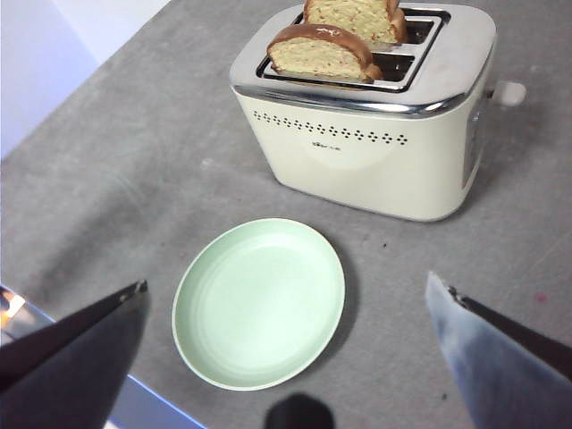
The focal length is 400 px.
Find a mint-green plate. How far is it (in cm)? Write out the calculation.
Pixel: (259, 303)
Opposite edges: (197, 373), (321, 235)
Size in the image = sqrt((321 - 197)**2 + (373 - 235)**2) = 186 px
Physical size ~ 19.8 cm
Depth = focal length * physical size / size in the image = 400 * 19.8 / 186 = 42.6 cm
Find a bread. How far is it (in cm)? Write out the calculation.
Pixel: (307, 49)
Opposite edges: (268, 46), (371, 55)
Size in the image = sqrt((371 - 268)**2 + (55 - 46)**2) = 103 px
Physical size ~ 9.9 cm
Depth = focal length * physical size / size in the image = 400 * 9.9 / 103 = 38.4 cm
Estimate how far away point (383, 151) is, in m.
0.38
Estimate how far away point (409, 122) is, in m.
0.34
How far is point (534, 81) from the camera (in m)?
0.54
